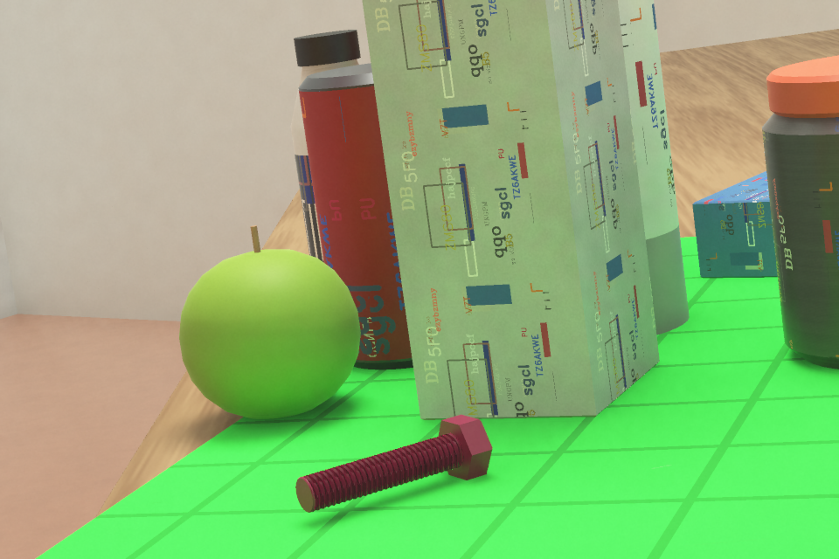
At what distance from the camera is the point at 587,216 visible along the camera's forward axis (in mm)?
699

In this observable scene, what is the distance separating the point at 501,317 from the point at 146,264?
3917 millimetres

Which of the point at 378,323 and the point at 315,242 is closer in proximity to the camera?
the point at 378,323

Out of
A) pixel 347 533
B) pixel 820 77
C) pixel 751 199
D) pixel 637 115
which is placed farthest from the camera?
pixel 751 199

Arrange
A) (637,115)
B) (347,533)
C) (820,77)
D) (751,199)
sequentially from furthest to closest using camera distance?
(751,199) → (637,115) → (820,77) → (347,533)

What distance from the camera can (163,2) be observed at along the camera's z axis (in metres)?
4.329

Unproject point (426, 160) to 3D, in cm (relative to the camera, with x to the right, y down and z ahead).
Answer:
(0.2, -4.2, 70.2)

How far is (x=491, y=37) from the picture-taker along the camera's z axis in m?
0.682

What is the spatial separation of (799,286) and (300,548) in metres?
0.226

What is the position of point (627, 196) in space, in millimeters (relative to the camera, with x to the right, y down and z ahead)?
(77, -31, 738)

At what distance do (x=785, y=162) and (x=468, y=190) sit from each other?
0.115 m

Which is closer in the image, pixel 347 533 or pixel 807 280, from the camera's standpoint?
pixel 347 533

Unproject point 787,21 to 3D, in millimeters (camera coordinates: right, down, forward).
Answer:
(621, -435, 3340)

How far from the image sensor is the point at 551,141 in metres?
0.682

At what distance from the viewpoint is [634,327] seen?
73.9 centimetres

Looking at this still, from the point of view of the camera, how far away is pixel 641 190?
2.630ft

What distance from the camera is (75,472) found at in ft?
10.857

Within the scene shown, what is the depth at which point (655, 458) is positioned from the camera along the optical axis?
637 mm

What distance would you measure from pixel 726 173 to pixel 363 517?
665 millimetres

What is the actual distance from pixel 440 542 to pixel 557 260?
0.143 m

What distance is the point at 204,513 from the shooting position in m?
0.646

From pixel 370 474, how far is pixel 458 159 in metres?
0.130

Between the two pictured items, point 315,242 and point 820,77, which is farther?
point 315,242
